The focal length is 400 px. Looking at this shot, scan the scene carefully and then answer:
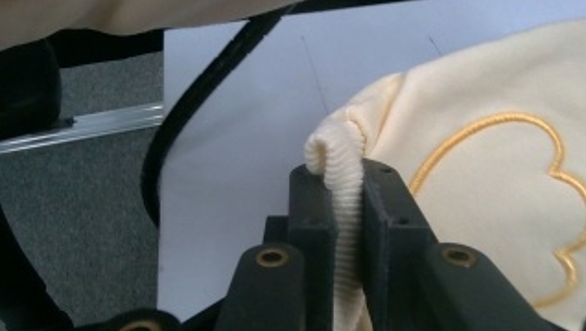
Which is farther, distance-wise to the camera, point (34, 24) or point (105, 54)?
point (105, 54)

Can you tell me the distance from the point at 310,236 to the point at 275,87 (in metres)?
0.213

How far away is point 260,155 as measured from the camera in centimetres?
24.4

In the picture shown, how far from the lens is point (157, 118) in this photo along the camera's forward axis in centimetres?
115.3

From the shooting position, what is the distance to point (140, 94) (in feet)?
4.022

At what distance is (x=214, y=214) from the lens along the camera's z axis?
0.222 m

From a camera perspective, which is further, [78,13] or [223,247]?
[223,247]

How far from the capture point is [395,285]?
0.248ft

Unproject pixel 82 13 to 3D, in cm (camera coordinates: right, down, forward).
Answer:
(-8.6, -6.2, 16.5)

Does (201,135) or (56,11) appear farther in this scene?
(201,135)

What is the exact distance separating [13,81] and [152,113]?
0.979 metres

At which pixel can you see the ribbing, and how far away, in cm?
[345, 217], 9.1 cm

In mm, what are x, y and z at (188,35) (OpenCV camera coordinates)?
(-82, -102, 318)

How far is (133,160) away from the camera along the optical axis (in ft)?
3.535

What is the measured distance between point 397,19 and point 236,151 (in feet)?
0.565

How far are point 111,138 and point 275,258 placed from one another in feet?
3.841

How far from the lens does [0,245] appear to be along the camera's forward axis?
0.297m

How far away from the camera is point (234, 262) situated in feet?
0.671
